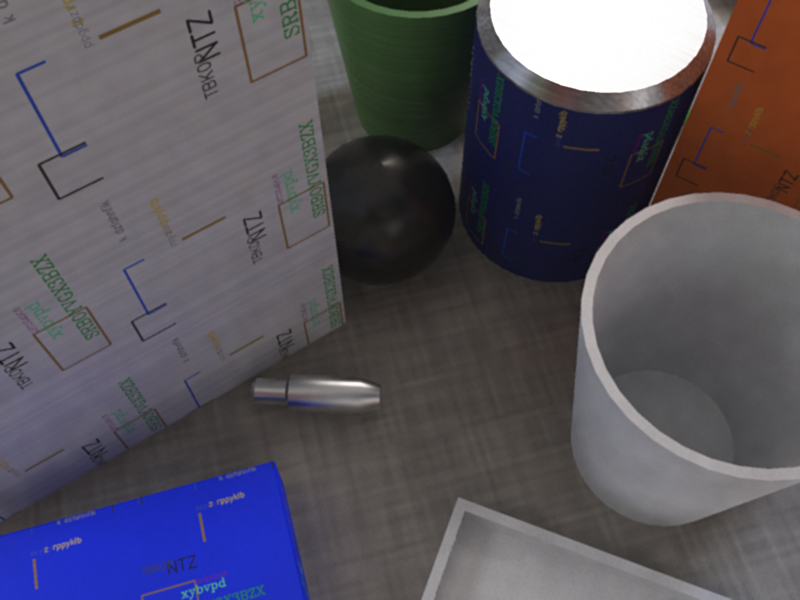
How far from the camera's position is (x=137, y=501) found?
0.29 metres

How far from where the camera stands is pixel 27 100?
180 mm

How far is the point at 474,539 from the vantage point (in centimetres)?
30.4

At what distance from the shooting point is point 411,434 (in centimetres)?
32.5

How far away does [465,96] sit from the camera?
36.0 centimetres

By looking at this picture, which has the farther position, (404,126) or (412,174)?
(404,126)

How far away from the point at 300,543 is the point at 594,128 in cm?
16.8

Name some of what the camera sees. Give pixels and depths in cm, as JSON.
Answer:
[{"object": "cup", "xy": [691, 359], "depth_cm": 32.1}, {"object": "can", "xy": [573, 123], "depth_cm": 26.6}]

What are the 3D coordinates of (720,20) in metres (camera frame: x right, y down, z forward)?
(0.151, -0.132, 0.422)

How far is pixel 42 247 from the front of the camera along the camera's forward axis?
0.22 m

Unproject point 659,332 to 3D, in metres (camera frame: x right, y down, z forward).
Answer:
(0.091, 0.011, 0.312)

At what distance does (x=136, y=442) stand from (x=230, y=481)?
5.2cm

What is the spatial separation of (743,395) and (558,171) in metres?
0.10

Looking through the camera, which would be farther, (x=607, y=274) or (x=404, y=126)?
(x=404, y=126)

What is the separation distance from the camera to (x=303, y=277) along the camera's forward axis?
0.983 ft

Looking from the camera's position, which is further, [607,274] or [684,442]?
[684,442]

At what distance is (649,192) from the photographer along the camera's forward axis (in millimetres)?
317

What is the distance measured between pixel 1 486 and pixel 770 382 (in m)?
0.25
